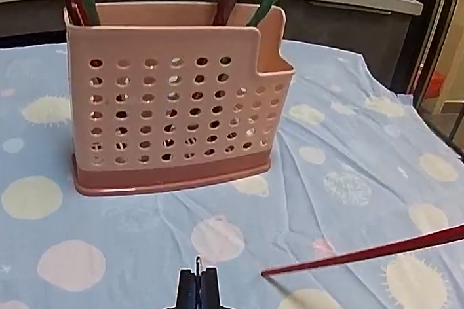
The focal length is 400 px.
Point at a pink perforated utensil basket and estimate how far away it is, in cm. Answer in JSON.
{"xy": [177, 97], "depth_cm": 29.7}
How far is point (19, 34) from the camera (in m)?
0.75
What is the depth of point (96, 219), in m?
0.31
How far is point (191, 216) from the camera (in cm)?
32.5
